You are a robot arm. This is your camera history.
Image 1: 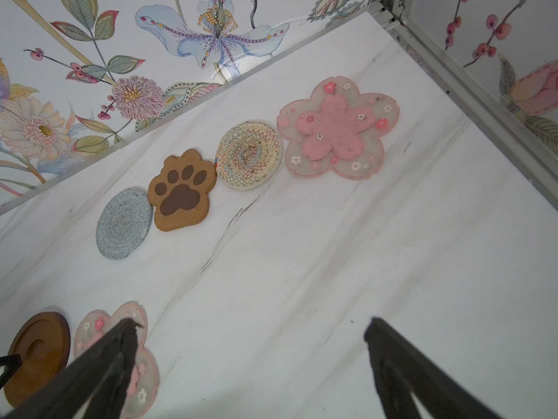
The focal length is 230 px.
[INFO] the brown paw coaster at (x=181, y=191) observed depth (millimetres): 339
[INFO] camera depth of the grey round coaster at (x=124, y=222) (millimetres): 349
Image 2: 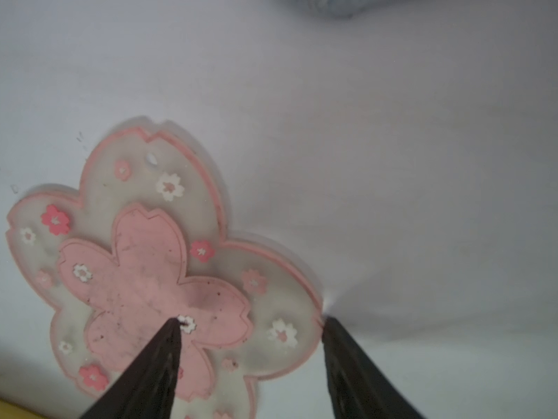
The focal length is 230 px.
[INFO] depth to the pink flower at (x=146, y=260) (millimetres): 98
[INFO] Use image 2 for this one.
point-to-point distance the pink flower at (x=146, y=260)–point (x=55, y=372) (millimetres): 118
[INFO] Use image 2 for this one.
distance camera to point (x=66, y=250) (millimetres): 101
